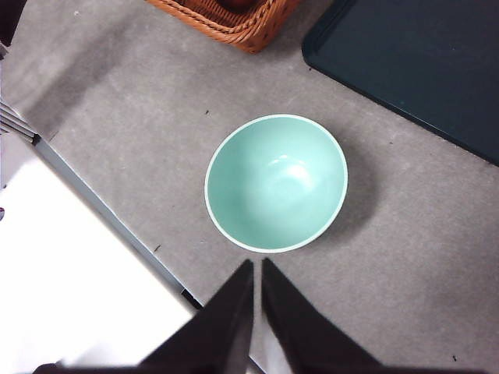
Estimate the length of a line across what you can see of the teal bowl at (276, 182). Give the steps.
Actual size ≈ 12.2 cm
Edges: (205, 183), (347, 183)
Apparent size = 347 − 205 = 142 px
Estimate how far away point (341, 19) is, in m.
0.38
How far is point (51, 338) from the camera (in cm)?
36.2
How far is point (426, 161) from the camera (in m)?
0.31
